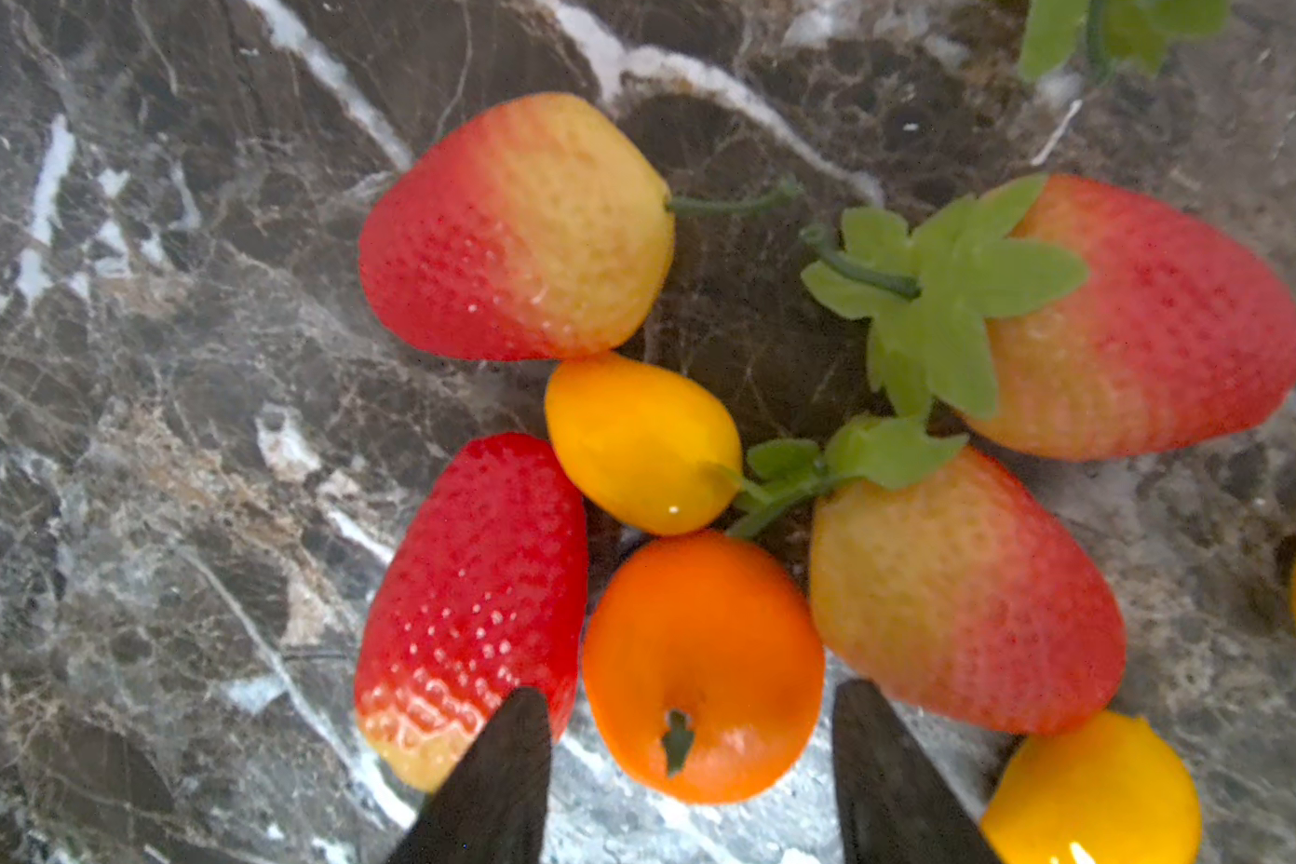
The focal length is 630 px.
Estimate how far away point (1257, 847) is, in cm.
12.1
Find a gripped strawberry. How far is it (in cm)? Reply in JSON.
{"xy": [964, 604], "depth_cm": 9.2}
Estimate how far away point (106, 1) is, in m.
0.130
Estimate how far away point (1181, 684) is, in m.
0.120
